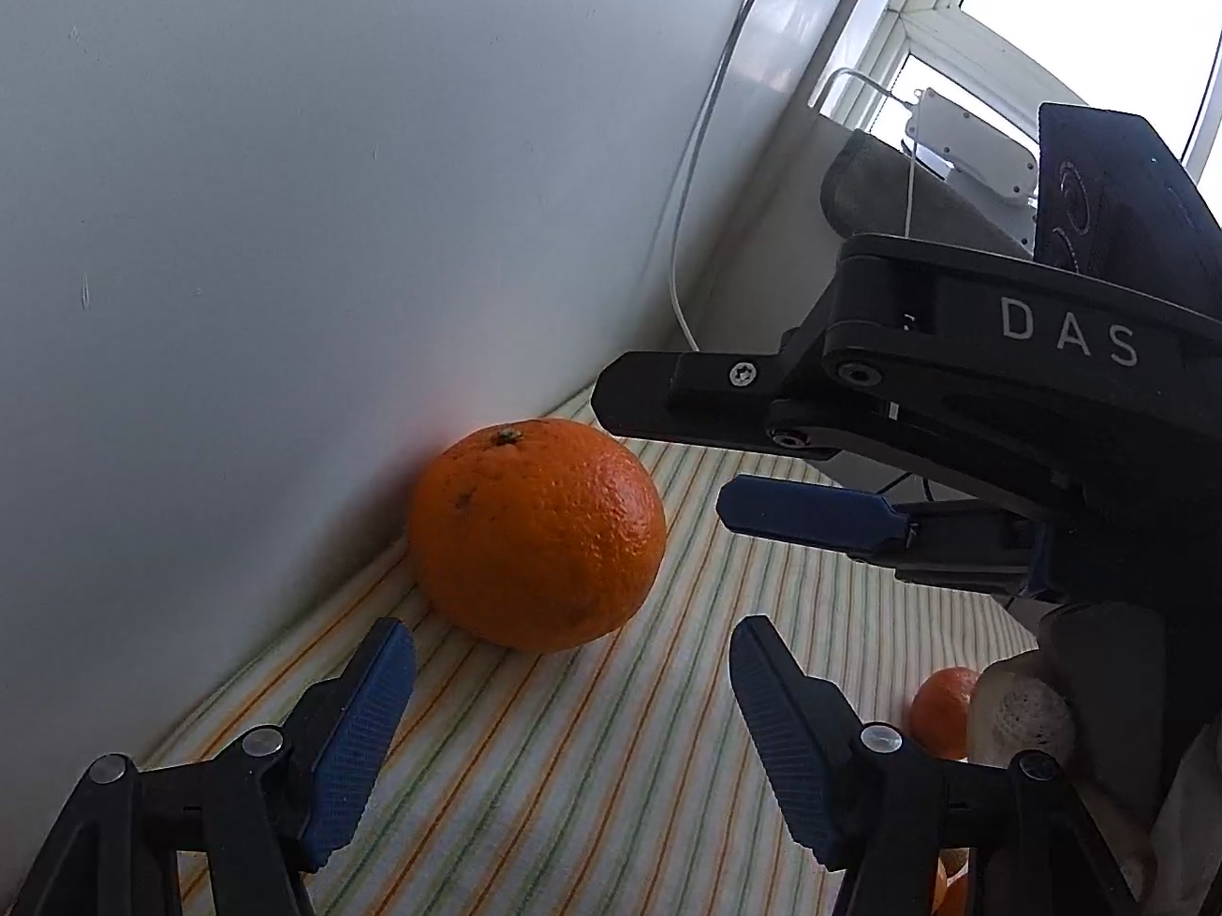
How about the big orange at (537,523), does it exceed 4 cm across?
yes

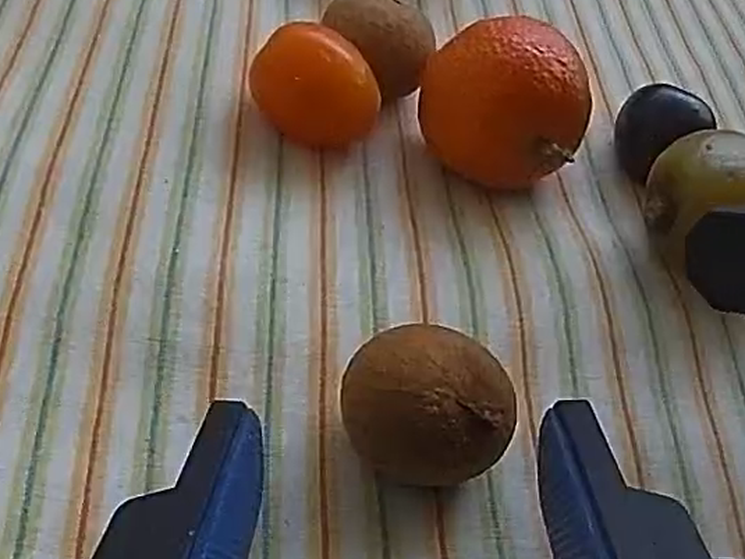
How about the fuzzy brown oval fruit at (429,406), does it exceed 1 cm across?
yes

